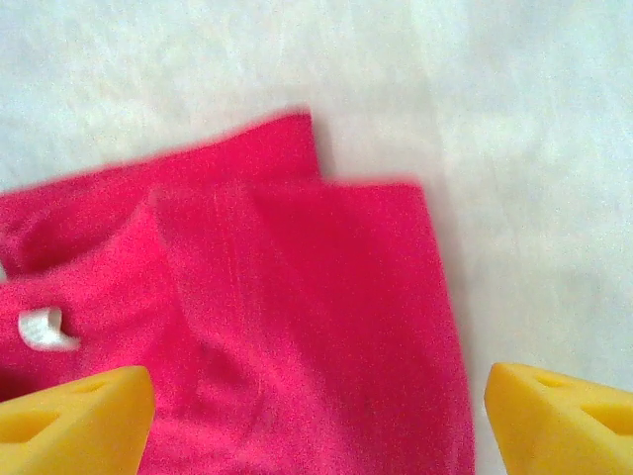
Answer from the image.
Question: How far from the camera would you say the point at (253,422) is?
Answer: 11.7 centimeters

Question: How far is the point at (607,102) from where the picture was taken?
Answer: 9.9 centimeters

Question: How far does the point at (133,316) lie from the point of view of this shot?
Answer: 13.6 centimeters

